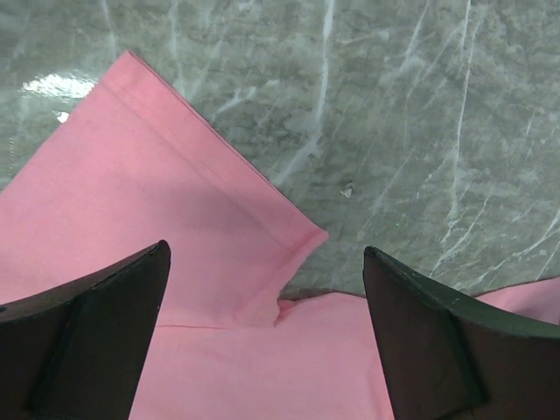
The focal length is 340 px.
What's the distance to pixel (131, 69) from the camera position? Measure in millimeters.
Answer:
188 mm
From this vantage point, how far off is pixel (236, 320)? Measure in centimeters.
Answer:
24.2 cm
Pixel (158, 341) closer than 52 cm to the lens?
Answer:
yes
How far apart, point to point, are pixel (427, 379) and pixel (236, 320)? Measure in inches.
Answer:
6.8 in
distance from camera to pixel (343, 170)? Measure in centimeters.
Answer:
23.4 cm
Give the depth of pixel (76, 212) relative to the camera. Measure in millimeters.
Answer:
199 mm
